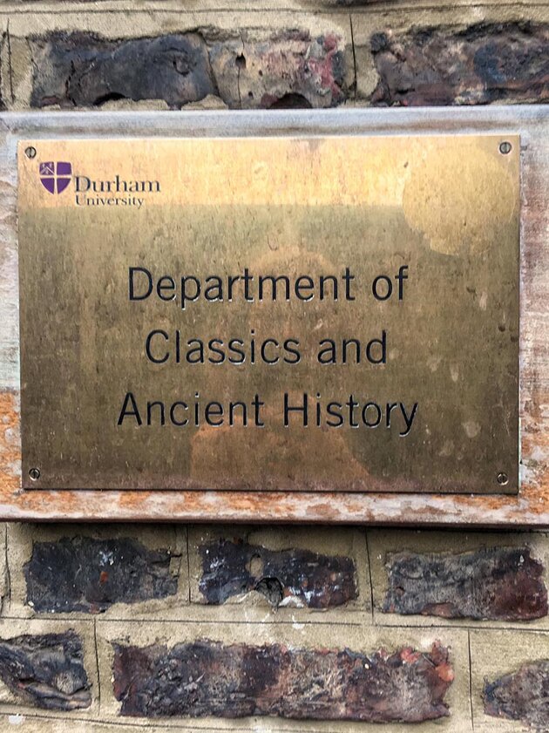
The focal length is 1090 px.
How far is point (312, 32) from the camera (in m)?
0.70
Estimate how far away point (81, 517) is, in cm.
70.6
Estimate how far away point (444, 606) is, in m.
0.70
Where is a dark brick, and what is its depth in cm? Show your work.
Pixel: (281, 682)
Edge pixels: (116, 679), (448, 687)
Apparent size = √((448 − 116)² + (687 − 679)²) = 332 px
Real size ≈ 21.5 cm
Distance from the camera = focal length × real size / apparent size = 1090 × 21.5 / 332 = 70.6 cm
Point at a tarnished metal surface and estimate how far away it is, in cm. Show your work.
Pixel: (231, 292)
Edge pixels: (22, 313), (517, 313)
Apparent size = 517 − 22 = 495 px
Real size ≈ 31.5 cm
Distance from the camera = focal length × real size / apparent size = 1090 × 31.5 / 495 = 69.4 cm
